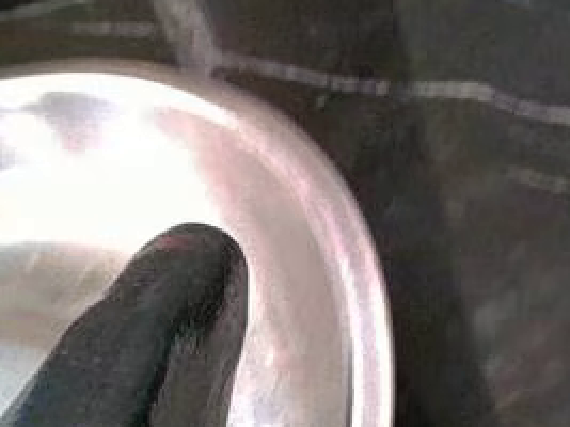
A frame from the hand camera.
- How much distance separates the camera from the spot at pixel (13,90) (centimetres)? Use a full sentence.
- In camera coordinates, the spot at pixel (13,90) has a depth of 19.1 cm.
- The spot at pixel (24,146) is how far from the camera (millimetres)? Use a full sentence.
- In camera coordinates, the spot at pixel (24,146) has a depth of 196 mm.
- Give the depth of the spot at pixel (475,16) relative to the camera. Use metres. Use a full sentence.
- The depth of the spot at pixel (475,16) is 0.226 m.
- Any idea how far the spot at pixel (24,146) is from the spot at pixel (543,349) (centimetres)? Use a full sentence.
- Going straight from the spot at pixel (24,146) to the spot at pixel (543,349) covers 12.0 cm.
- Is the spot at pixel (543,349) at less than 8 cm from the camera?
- no
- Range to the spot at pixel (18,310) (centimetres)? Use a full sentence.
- The spot at pixel (18,310) lies at roughly 18.2 cm from the camera.
